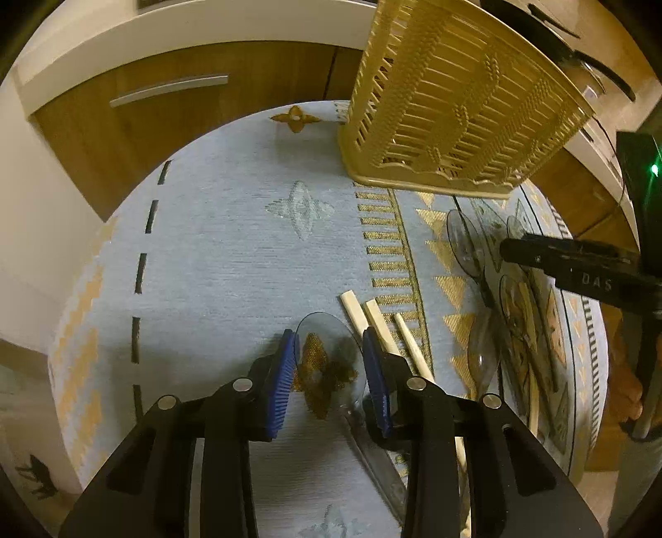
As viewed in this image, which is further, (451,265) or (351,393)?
(451,265)

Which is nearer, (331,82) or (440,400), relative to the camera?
(440,400)

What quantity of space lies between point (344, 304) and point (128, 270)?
0.14 metres

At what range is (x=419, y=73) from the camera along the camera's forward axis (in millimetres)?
91

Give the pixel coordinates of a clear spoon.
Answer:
(327,352)

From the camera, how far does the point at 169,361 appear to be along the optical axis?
11.1cm

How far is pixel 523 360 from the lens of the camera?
0.487 ft

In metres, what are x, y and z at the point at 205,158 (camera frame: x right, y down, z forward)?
(-0.094, -0.087, 0.160)

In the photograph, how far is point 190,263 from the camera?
132 mm

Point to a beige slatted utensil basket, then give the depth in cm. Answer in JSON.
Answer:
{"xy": [455, 104], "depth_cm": 10.7}

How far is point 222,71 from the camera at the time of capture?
6.71 inches

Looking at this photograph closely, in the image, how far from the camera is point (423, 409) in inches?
2.53

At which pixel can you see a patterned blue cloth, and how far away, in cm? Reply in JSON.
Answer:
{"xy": [215, 257], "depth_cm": 13.6}

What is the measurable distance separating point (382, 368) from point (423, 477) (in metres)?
0.05

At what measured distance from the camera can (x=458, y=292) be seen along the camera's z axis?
0.16 m

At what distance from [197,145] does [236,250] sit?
0.10 metres

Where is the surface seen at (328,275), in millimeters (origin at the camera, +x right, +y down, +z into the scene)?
(-1, 0, 145)

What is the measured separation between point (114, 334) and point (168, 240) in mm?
68

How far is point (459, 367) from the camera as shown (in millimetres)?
139

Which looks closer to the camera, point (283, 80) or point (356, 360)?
point (356, 360)
